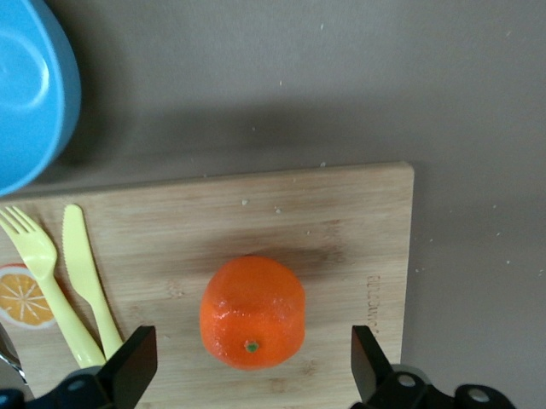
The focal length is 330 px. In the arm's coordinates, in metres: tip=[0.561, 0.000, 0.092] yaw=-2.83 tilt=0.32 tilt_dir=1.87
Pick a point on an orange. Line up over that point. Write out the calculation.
Orange: pixel (253, 310)
Spot straight below the gripper: (258, 279)
Error right in the image ≈ -0.004 m
Error up in the image ≈ -0.011 m
Image right, in the arm's axes = (cos(yaw), sin(yaw)) = (cos(-2.83), sin(-2.83)) = (-0.952, -0.307)
Image up, in the arm's axes = (-sin(yaw), cos(yaw)) = (0.307, -0.952)
Move = error right × image right + error up × image up = -0.004 × (-0.952, -0.307) + (-0.011) × (0.307, -0.952) = (0.000, 0.012) m
Target = tip + move = (0.561, 0.000) + (0.000, 0.012) = (0.561, 0.012) m
Length of the move = √(0.000² + 0.012²) = 0.012 m
Lined up already (within 0.02 m)? 0.012 < 0.02, so yes
